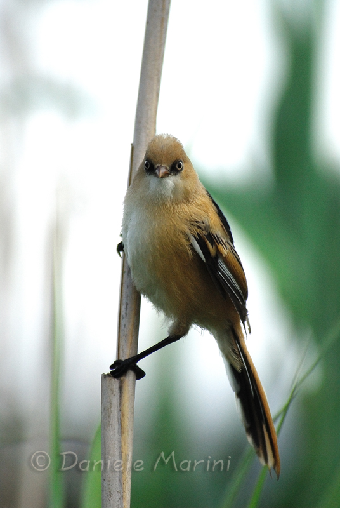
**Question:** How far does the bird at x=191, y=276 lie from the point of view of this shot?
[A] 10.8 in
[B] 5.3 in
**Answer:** A

